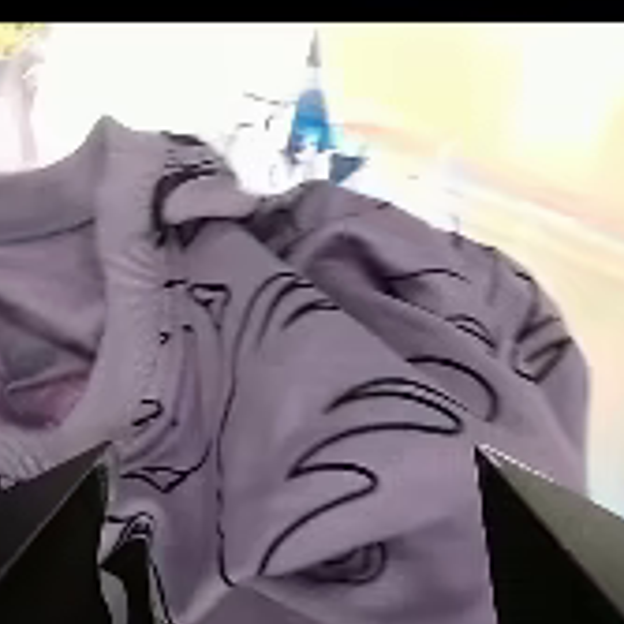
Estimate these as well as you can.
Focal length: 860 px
What distance is pixel (87,91) from the camera at in cm?
Answer:
Estimated at 37.4 centimetres.
What distance is pixel (592,188) from the camera at in cm?
Answer:
Estimated at 34.1 centimetres.
What distance is pixel (226,128) from the camera at in cm?
Answer:
Estimated at 36.5 centimetres.
What distance is pixel (371,140) from the camera at in cm?
Answer:
Estimated at 35.7 centimetres.
What distance is pixel (323,147) from the camera at in cm?
Answer:
Estimated at 35.9 centimetres.
